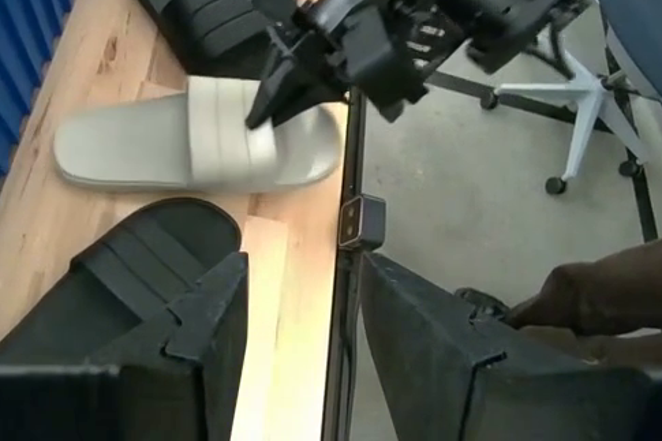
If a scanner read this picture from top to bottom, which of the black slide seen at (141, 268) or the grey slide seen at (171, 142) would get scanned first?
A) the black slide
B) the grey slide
B

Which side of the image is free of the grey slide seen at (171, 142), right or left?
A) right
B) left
A

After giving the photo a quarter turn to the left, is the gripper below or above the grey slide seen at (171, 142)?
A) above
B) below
A

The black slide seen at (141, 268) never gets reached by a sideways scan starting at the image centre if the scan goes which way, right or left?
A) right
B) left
A

